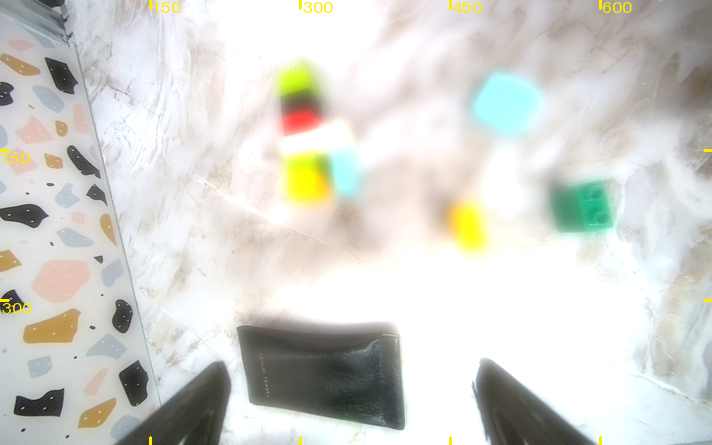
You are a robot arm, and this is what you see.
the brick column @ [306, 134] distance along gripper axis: 19.6 cm
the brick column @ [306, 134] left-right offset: left by 4.5 cm
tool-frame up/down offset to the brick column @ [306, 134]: up by 5.7 cm
